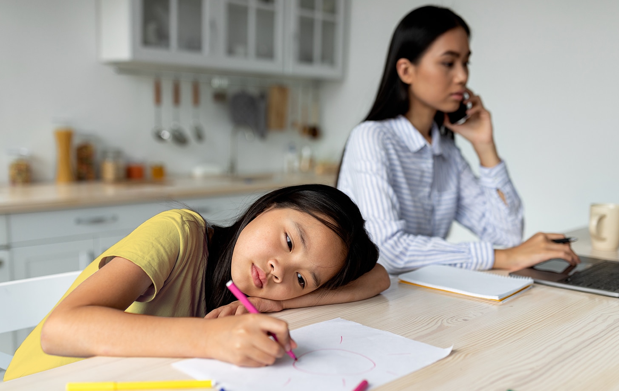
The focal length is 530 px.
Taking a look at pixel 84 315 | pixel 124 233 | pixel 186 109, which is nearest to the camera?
pixel 84 315

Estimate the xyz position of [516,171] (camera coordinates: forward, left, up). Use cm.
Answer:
(291, -114, 13)

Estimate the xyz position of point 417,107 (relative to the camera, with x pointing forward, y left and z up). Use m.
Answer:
(1.71, -0.35, 0.28)

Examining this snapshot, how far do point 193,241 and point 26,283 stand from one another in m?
0.37

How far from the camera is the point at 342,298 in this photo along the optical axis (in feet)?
3.23

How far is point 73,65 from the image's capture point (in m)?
2.82

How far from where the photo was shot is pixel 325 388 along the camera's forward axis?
2.05 ft

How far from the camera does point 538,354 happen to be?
2.50 feet

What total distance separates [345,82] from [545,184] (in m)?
1.58

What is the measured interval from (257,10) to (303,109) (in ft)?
2.74

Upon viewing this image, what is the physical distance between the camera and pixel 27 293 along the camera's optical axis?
42.1 inches

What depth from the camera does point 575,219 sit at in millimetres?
2725

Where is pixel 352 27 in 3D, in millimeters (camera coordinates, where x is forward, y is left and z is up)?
(3710, -300, 1177)

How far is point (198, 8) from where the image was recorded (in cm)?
297

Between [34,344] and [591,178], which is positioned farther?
[591,178]

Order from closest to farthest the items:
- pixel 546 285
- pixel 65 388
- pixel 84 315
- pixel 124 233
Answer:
pixel 65 388 → pixel 84 315 → pixel 546 285 → pixel 124 233

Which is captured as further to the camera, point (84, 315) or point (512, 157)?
point (512, 157)

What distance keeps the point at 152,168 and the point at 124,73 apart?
1.83 ft

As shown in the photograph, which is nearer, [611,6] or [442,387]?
[442,387]

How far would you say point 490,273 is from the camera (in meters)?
1.26

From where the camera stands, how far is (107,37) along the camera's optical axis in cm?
283

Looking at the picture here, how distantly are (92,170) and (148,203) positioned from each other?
0.57 metres

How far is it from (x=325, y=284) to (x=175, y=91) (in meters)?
2.50
